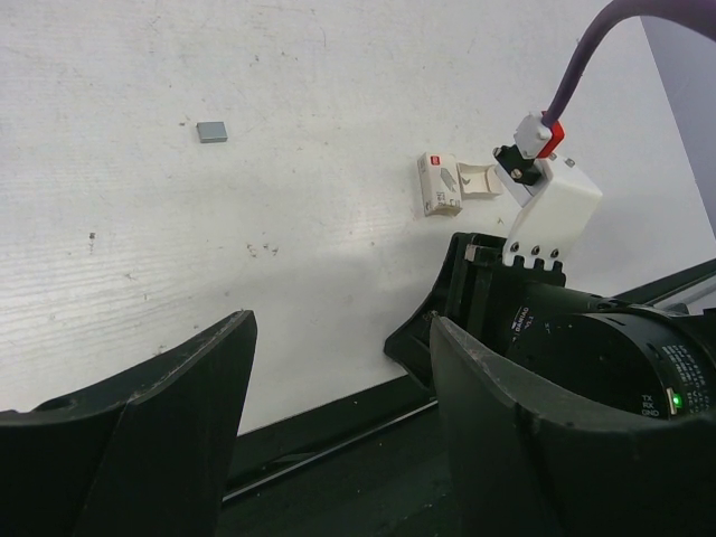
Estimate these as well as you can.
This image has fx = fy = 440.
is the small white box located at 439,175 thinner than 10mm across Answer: No.
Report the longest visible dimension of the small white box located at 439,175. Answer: About 53mm.
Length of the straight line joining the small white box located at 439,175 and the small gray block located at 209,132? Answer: About 188mm.
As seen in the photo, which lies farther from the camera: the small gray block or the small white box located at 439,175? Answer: The small white box.
